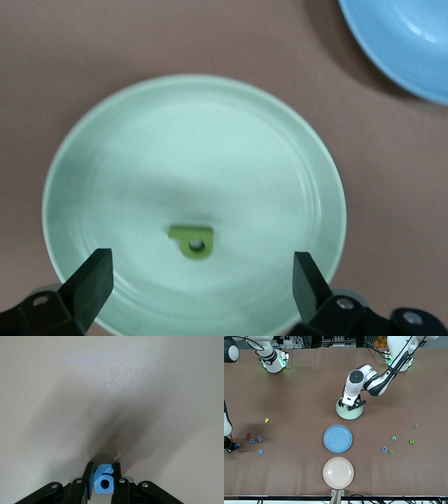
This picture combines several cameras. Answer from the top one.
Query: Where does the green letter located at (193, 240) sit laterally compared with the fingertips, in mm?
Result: Left by 11mm.
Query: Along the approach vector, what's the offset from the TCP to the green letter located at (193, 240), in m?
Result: Approximately 0.057m.
